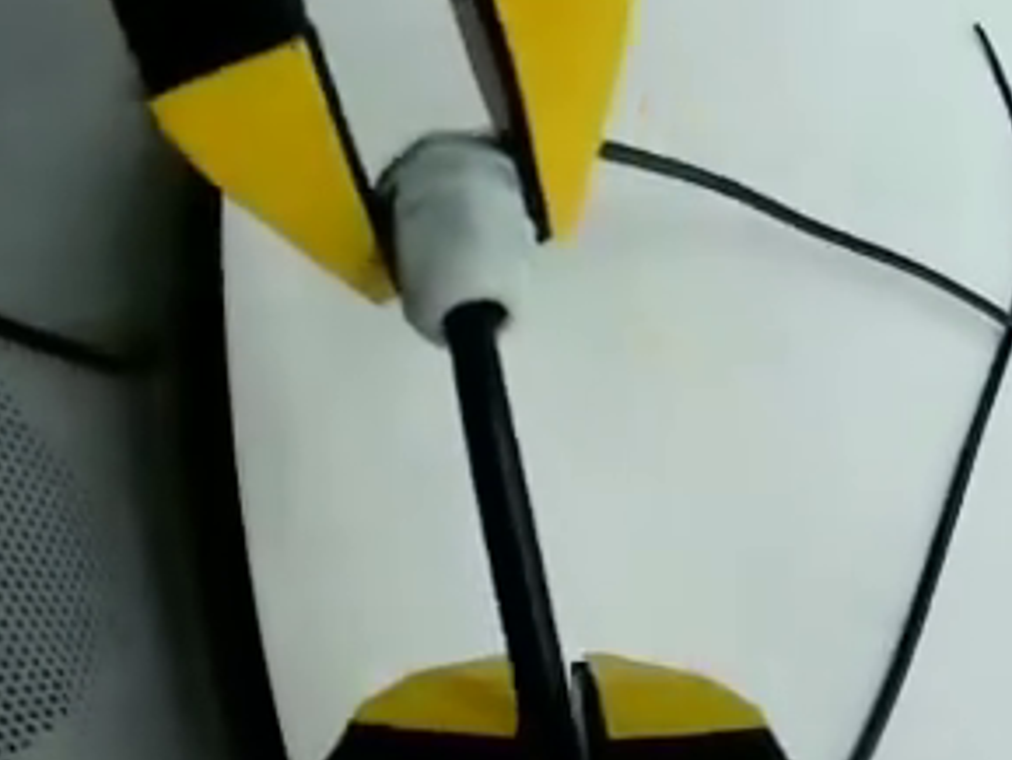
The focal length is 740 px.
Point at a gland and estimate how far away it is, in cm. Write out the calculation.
Location: (449, 229)
Edges: (392, 252), (526, 213)
Apparent span = √((526 - 392)² + (252 - 213)²) = 140 px
True span ≈ 1.9 cm
Distance from the camera = focal length · true span / apparent span = 740 · 1.9 / 140 = 10.0 cm
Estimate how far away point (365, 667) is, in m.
0.172
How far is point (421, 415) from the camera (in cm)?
20.3
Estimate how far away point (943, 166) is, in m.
0.348
